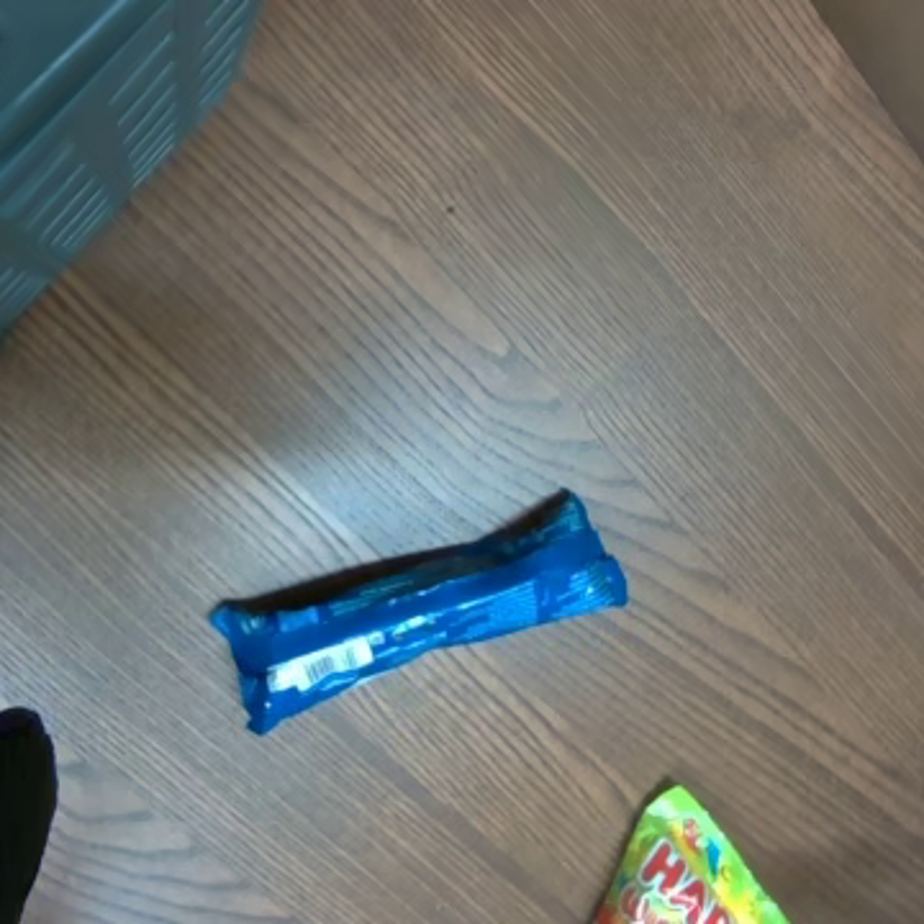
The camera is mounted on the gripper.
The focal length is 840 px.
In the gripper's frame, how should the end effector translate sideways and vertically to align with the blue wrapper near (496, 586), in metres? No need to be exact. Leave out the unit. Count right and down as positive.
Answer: [0.01, 0.16]
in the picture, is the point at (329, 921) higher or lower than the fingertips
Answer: lower
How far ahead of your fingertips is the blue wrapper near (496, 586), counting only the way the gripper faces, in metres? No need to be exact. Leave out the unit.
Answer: 0.26
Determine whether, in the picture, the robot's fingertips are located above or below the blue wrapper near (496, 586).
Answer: below
